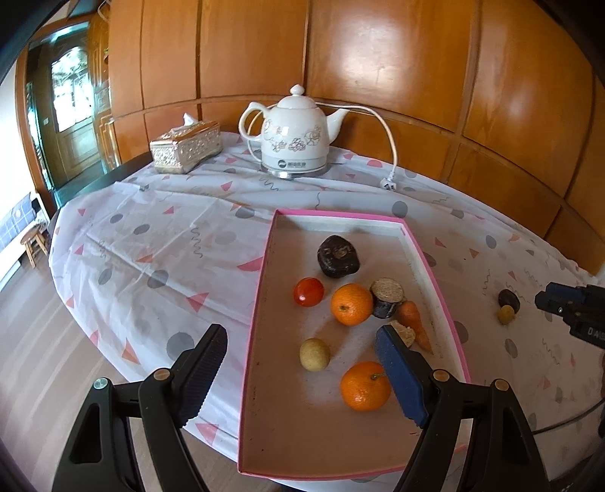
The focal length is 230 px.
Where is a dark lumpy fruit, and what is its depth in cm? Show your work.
Position in the image: (337, 255)
Edge pixels: (330, 236), (343, 277)
Apparent size = √((343 − 330)² + (277 − 236)²) = 43 px
Physical size ≈ 4.9 cm
Distance from the camera = focal length × physical size / apparent size = 230 × 4.9 / 43 = 26.2 cm
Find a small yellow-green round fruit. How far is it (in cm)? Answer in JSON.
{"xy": [314, 353], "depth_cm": 17.5}
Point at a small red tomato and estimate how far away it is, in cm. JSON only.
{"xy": [308, 291], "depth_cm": 22.1}
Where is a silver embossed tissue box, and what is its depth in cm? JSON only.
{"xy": [185, 146], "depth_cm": 45.2}
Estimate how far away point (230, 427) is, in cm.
15.6
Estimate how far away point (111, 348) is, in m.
0.20
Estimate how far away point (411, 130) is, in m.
0.43
